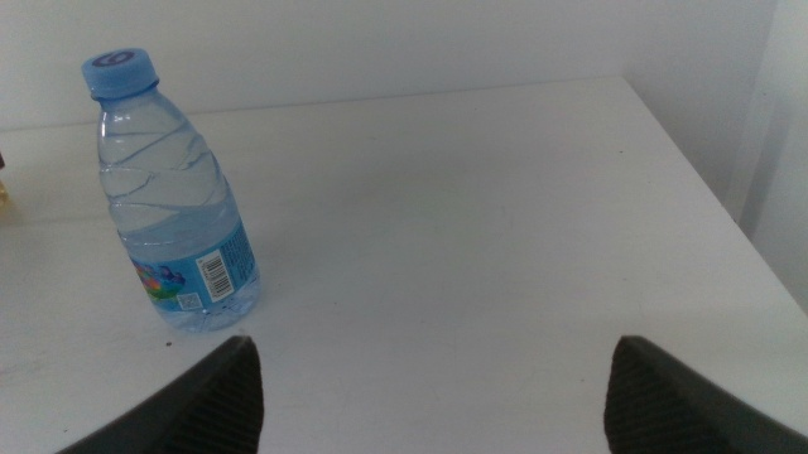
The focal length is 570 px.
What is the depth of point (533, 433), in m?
0.273
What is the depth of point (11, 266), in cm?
42.6
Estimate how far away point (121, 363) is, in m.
0.339
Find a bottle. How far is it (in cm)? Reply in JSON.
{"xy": [167, 188], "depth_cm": 29.8}
